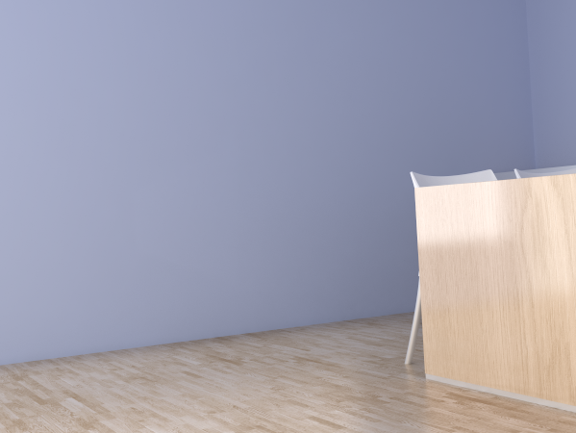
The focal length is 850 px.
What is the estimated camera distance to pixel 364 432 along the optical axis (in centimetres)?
248

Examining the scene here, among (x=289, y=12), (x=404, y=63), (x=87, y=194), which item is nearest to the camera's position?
(x=87, y=194)

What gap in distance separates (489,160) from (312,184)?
1382 millimetres

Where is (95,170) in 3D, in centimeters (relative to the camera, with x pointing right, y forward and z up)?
(-98, 436, 23)

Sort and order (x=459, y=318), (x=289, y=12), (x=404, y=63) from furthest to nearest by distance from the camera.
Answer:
(x=404, y=63)
(x=289, y=12)
(x=459, y=318)

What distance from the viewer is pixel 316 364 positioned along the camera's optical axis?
144 inches

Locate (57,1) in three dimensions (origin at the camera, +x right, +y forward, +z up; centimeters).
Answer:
(-116, 428, 108)

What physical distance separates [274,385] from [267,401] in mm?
279

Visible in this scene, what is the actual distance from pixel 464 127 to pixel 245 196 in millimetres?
1658

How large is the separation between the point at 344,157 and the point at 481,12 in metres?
1.49

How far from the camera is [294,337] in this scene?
4486mm

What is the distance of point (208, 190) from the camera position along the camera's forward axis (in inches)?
183

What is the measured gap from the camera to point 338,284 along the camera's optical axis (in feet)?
16.5

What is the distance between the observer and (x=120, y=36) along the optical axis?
4.44 meters

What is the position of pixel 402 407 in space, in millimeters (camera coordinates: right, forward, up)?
(370, 2763, -617)

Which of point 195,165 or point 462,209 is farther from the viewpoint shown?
point 195,165

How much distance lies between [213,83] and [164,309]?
1256mm

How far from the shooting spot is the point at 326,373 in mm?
3416

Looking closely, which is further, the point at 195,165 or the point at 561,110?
the point at 561,110

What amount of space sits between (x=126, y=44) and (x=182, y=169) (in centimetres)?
71

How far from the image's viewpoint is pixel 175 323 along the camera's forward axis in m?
4.54

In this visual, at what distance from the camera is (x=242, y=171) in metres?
4.76

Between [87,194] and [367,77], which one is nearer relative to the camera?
[87,194]
